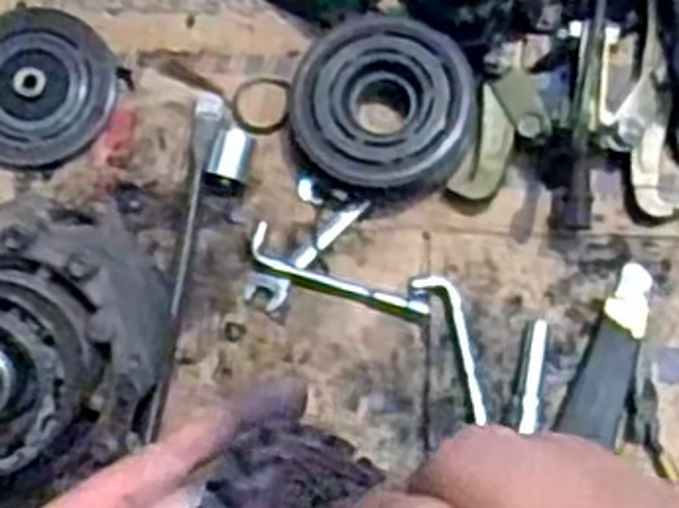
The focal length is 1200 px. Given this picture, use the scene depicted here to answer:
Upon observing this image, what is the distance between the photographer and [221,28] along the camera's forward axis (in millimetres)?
796

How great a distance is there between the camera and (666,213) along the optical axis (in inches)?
28.49

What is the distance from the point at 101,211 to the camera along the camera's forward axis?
26.57 inches

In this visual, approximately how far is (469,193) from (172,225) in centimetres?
18.9

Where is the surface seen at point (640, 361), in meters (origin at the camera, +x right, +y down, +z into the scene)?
(0.179, 0.064, 0.712)

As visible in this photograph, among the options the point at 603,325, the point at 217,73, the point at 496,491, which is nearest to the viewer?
the point at 496,491

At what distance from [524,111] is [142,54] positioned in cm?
25.2

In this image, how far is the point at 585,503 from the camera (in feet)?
0.703

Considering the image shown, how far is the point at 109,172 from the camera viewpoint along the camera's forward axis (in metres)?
0.775

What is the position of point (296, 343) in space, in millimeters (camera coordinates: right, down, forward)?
(-26, 54, 735)

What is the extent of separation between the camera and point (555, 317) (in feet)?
2.383

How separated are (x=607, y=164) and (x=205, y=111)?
0.840 feet

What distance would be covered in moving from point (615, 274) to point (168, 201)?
284 millimetres

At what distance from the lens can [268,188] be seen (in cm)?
75.9

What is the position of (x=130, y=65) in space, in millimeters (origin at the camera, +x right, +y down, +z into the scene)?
(-135, -122, 787)

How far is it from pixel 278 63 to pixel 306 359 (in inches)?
7.68

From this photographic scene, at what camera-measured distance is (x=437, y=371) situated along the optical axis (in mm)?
719

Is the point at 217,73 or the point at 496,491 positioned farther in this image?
the point at 217,73

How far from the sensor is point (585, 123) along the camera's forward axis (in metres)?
0.676

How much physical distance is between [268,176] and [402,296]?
0.115 metres

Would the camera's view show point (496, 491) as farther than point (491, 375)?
No

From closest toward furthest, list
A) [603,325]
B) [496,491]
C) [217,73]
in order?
1. [496,491]
2. [603,325]
3. [217,73]

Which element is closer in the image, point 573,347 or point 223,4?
point 573,347
